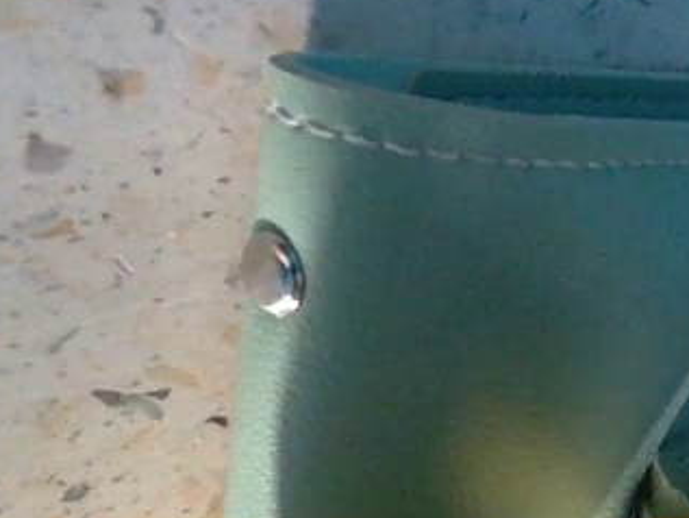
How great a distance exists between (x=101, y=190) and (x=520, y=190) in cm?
3.2

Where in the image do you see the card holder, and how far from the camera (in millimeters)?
(490,358), 74 millimeters

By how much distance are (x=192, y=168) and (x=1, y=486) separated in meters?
0.030

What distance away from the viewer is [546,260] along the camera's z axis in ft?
0.238

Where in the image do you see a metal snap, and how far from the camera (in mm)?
(272,268), 67 mm

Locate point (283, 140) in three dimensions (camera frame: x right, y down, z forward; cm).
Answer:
(-0.4, -0.9, 6.6)

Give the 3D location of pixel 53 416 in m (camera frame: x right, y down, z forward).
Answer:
(-0.023, 0.013, 0.071)

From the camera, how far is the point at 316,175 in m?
0.065

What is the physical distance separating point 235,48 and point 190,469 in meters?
0.038

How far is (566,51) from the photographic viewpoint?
91mm

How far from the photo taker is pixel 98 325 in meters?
0.071

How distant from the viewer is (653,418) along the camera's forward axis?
0.093 meters

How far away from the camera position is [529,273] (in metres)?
0.072

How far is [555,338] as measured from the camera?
78 mm

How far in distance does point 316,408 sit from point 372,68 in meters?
0.029

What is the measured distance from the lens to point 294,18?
0.071 m
